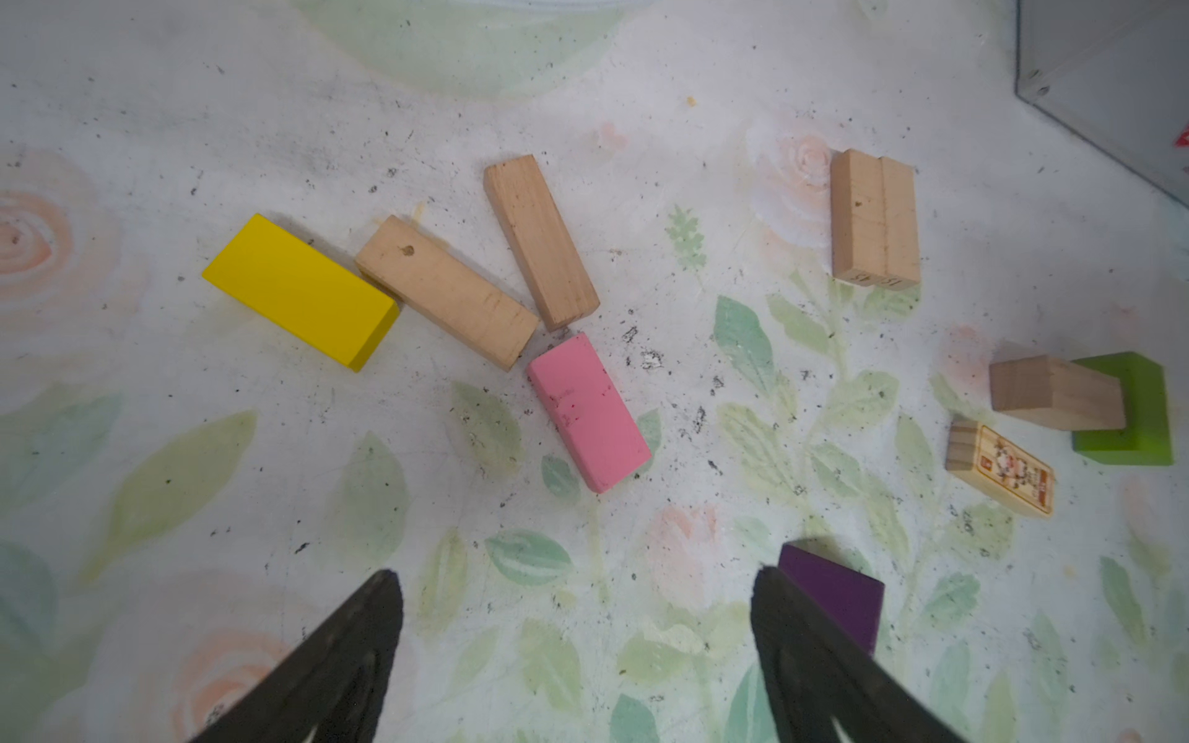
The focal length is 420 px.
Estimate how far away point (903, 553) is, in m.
0.22
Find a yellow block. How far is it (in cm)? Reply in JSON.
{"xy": [266, 269], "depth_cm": 16.0}
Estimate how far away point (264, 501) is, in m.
0.16
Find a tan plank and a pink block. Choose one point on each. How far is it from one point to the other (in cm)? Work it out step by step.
Tan plank: pixel (402, 259), depth ≈ 17.3 cm
Pink block: pixel (567, 375), depth ≈ 18.1 cm
Difference across the image ≈ 8.2 cm
Depth difference = 18.1 − 17.3 = 0.8 cm
Distance = √(difference across the image² + depth difference²) = √(8.2² + 0.8²) = 8.2 cm
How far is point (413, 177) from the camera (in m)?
0.20
